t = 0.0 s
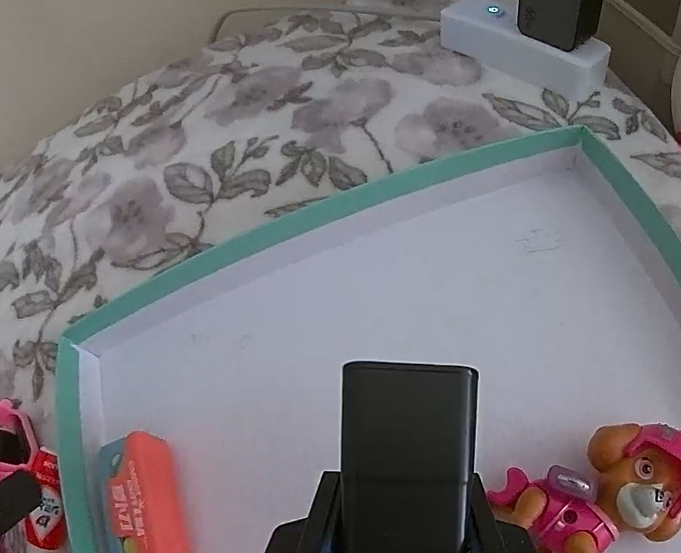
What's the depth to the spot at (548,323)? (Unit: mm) 184
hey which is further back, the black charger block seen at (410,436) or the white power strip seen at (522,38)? white power strip
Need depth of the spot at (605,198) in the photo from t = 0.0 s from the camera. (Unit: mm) 204
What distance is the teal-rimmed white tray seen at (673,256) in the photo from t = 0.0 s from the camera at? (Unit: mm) 165
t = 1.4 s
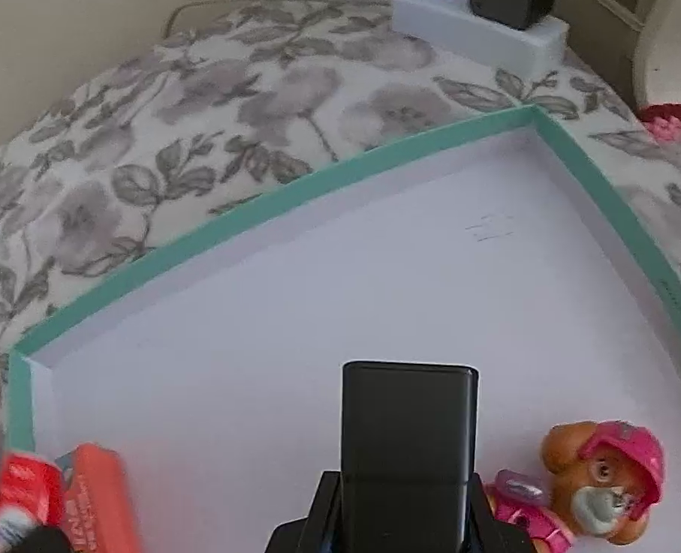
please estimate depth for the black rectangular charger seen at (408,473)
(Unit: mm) 89
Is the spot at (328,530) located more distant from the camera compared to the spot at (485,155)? no
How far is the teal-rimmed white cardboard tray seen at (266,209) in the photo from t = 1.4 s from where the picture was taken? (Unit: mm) 205
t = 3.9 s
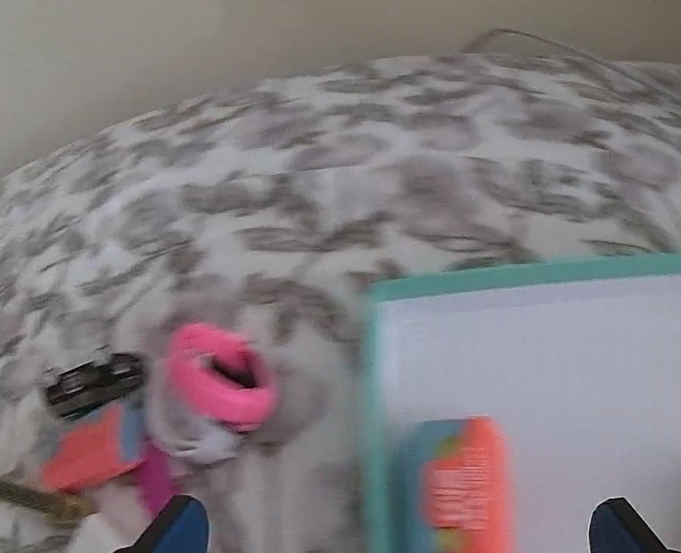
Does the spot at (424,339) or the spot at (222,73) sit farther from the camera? spot at (222,73)
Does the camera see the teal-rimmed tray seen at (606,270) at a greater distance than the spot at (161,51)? no
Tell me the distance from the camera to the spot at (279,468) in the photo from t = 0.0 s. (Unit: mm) 180
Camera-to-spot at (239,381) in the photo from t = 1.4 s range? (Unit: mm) 191
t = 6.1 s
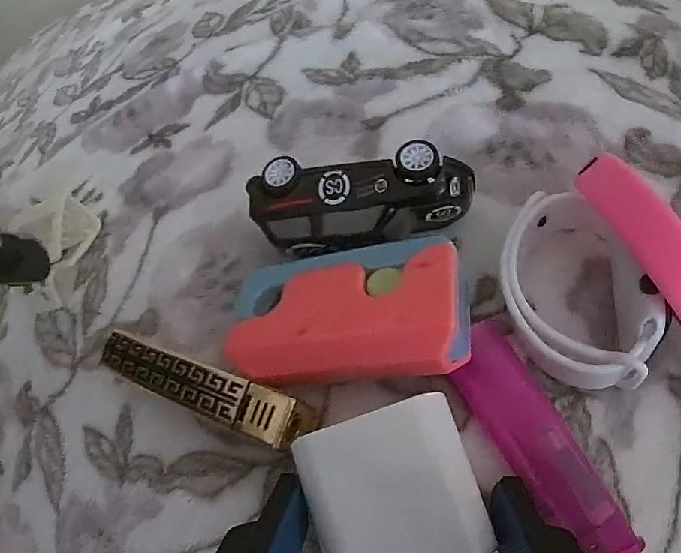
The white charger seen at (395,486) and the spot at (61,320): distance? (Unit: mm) 181
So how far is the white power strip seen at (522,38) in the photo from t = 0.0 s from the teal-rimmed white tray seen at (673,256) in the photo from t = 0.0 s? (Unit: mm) 176
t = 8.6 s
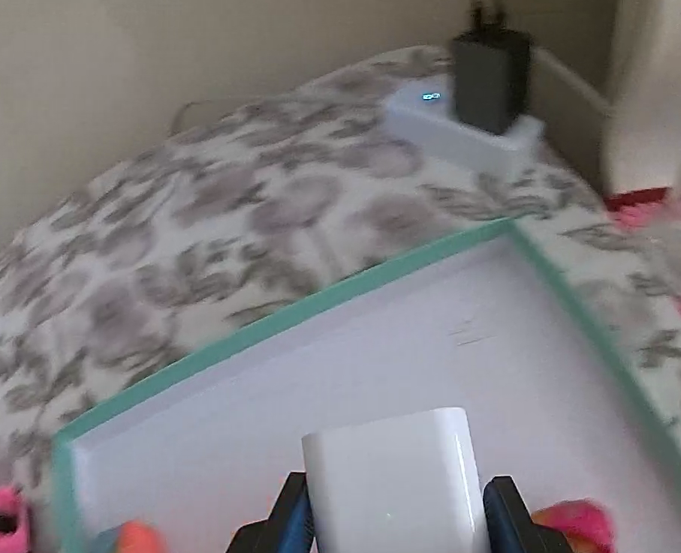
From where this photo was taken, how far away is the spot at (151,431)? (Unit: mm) 243
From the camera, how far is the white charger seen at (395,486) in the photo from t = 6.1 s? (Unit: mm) 93
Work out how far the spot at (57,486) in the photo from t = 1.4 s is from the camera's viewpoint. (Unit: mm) 126
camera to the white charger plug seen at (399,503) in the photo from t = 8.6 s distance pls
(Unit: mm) 96
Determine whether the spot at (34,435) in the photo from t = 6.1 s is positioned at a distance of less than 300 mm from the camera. yes
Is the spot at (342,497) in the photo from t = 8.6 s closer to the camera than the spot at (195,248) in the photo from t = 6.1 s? yes
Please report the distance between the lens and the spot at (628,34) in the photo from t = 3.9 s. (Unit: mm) 378
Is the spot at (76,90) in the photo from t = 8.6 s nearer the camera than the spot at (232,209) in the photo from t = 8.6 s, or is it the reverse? spot at (232,209) in the photo from t = 8.6 s
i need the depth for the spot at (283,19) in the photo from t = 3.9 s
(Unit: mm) 430
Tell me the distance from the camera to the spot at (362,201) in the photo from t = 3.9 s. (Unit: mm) 296
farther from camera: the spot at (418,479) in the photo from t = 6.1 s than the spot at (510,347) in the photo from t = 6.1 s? no
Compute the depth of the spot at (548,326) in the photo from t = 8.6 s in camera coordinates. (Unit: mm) 227
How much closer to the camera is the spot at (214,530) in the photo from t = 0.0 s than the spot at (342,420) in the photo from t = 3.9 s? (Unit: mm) 38
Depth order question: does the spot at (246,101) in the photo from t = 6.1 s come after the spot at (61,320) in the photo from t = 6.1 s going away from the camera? yes
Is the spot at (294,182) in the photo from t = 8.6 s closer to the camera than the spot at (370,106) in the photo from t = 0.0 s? no
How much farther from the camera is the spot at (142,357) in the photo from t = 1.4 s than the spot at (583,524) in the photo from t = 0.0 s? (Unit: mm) 91
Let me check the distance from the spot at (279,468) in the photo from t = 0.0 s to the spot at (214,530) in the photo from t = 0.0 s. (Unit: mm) 41
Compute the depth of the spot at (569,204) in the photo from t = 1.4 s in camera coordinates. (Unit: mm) 201
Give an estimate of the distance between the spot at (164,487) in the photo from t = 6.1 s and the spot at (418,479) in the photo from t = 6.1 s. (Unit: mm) 96
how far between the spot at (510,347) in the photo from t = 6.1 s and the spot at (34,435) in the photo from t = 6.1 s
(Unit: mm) 201
